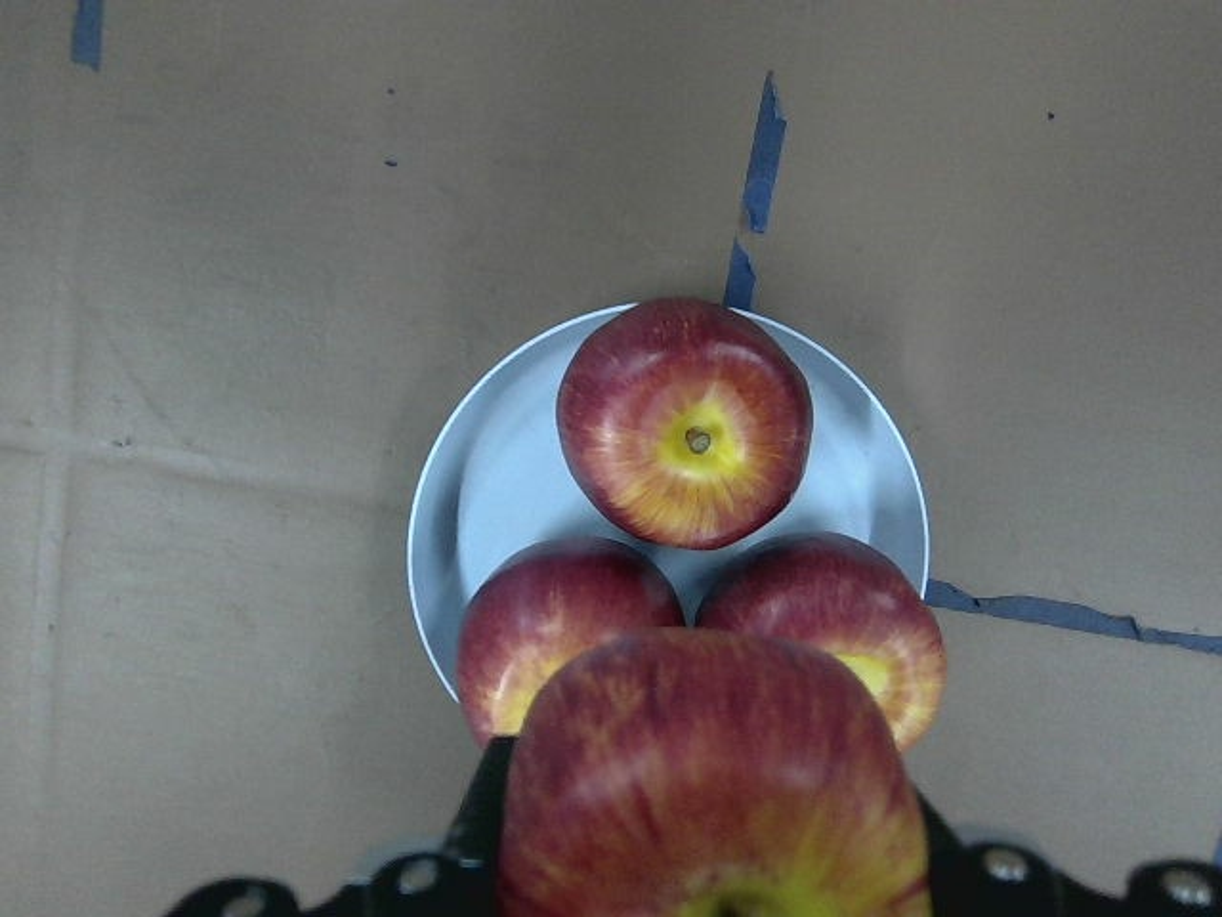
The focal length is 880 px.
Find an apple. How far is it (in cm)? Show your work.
Position in the image: (684, 411)
Edges: (593, 332), (776, 514)
Size in the image = √((776 − 593)² + (514 − 332)²) = 258 px
Physical size ≈ 7.5 cm
Distance = focal length × physical size / size in the image = 880 × 7.5 / 258 = 25.6 cm
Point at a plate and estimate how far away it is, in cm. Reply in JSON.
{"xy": [499, 491], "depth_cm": 32.1}
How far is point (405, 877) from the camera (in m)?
0.107
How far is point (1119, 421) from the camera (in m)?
0.322
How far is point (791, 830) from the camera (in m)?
0.103
